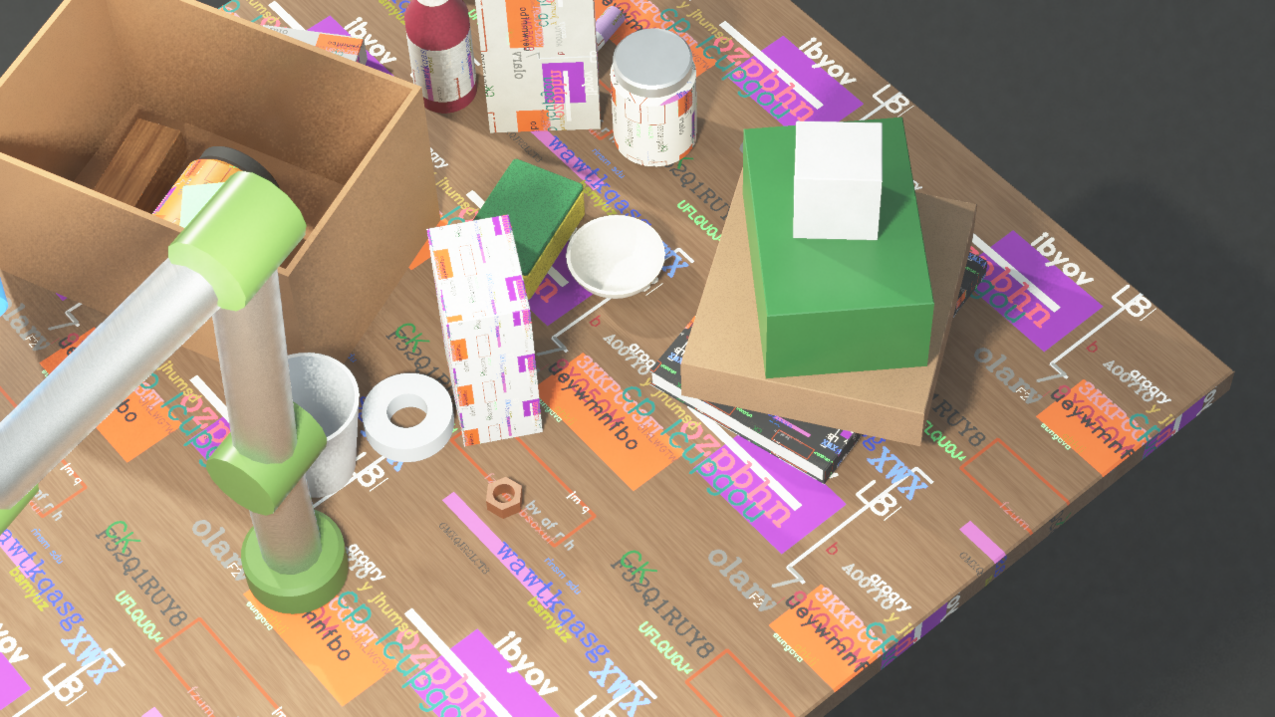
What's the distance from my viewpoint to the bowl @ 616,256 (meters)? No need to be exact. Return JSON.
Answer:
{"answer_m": 2.2}
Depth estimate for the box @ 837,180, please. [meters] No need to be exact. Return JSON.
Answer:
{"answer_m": 1.9}
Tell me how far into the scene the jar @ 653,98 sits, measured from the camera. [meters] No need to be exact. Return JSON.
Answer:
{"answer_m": 2.2}
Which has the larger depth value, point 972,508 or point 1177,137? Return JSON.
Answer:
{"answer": "point 1177,137"}
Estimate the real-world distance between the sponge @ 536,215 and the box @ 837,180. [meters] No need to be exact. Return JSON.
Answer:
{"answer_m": 0.3}
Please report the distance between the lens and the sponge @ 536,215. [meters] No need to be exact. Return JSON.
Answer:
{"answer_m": 2.2}
